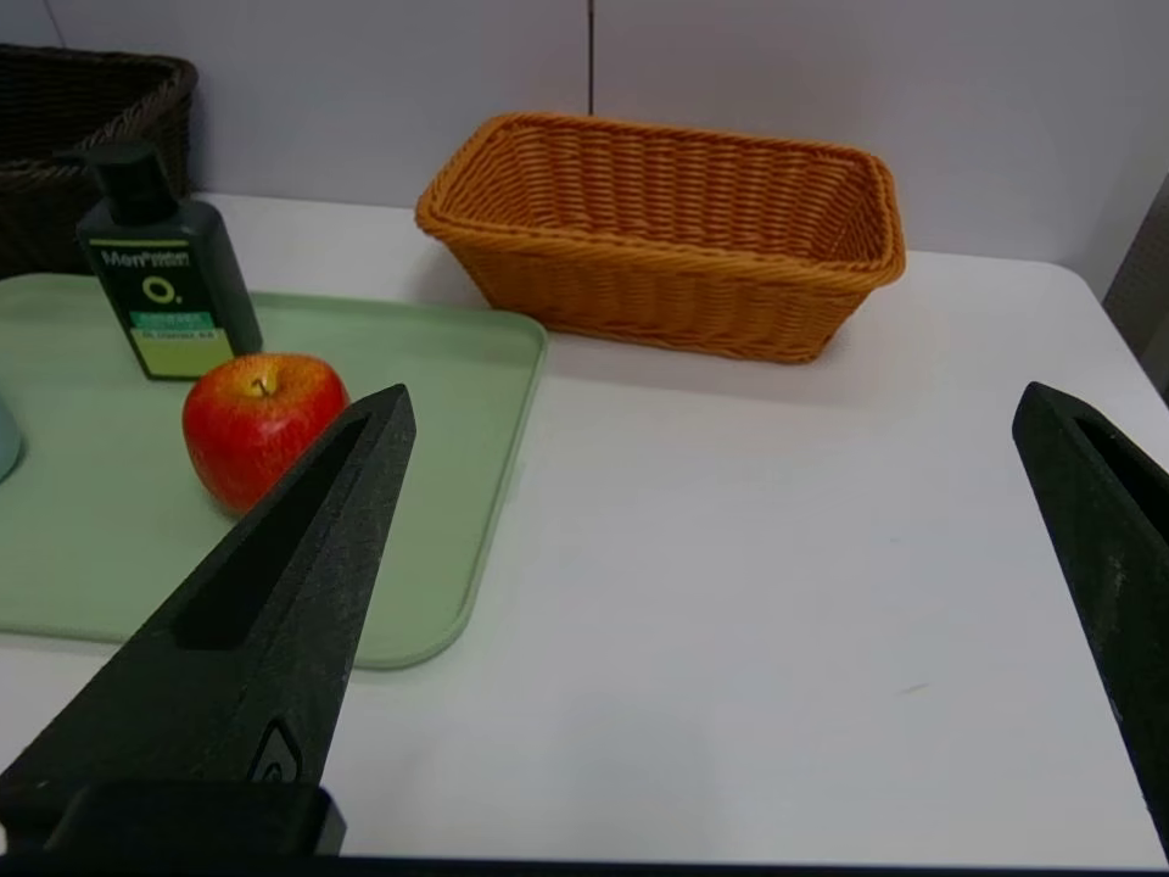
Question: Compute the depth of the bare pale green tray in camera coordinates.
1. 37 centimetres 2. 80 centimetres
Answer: 1

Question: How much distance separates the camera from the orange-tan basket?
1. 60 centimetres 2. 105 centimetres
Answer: 1

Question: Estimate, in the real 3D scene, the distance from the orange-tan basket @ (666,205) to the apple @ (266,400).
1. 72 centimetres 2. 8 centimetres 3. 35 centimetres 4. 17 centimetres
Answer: 3

